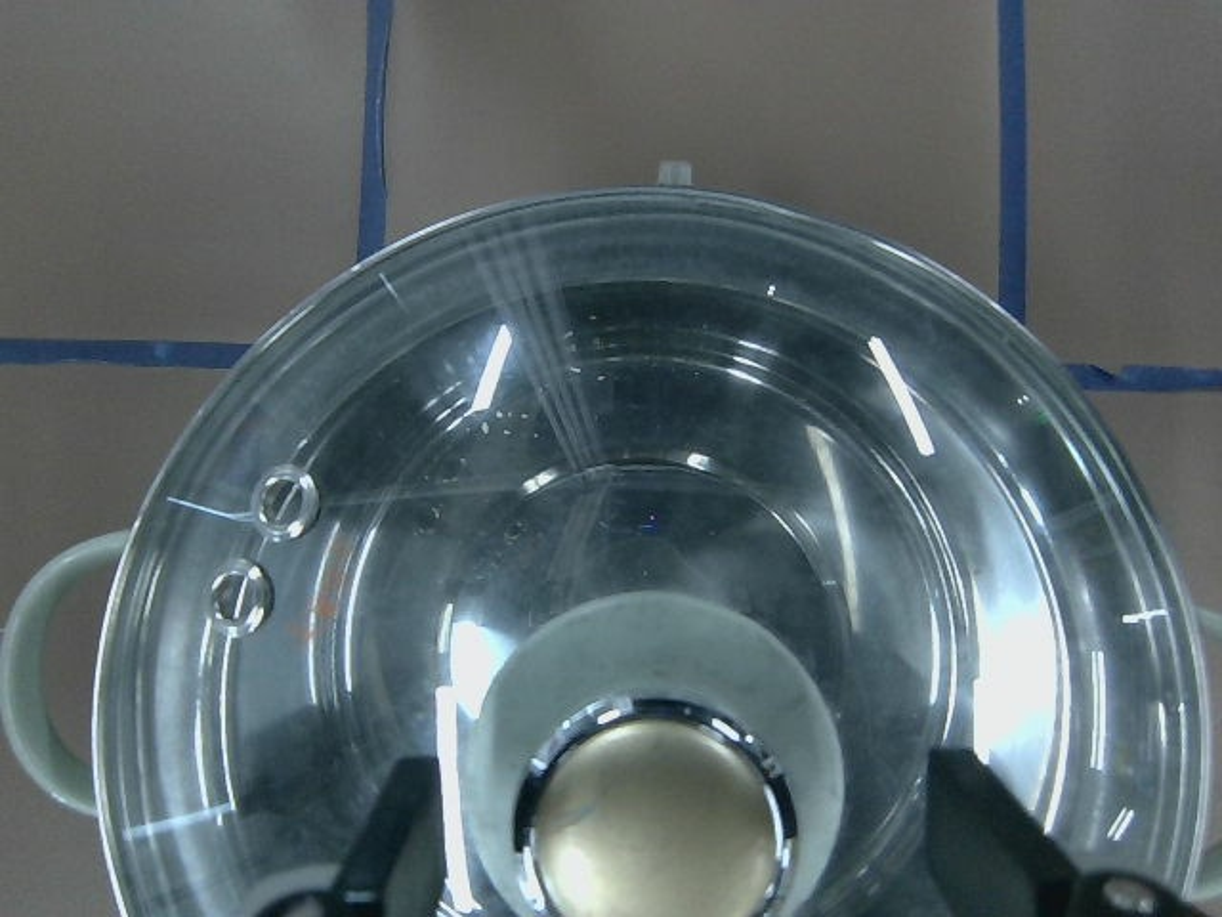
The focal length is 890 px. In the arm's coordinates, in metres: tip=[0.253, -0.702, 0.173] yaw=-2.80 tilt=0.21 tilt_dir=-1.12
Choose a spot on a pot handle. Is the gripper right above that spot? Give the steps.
Pot handle: at (41, 749)
Going straight down, the gripper lands at: (680, 778)
Offset right in the picture ≈ -0.149 m
Offset up in the picture ≈ -0.002 m
Picture right, in the arm's axes = (cos(yaw), sin(yaw)) = (cos(-2.80), sin(-2.80)) = (-0.942, -0.335)
Picture up, in the arm's axes = (-sin(yaw), cos(yaw)) = (0.335, -0.942)
Move = offset right × picture right + offset up × picture up = -0.149 × (-0.942, -0.335) + (-0.002) × (0.335, -0.942) = (0.140, 0.052) m
Goal = tip + move = (0.253, -0.702) + (0.140, 0.052) = (0.393, -0.650) m
Length of the move = √(0.140² + 0.052²) = 0.149 m
Lined up (within 0.02 m)? 0.149 ≥ 0.02, so no
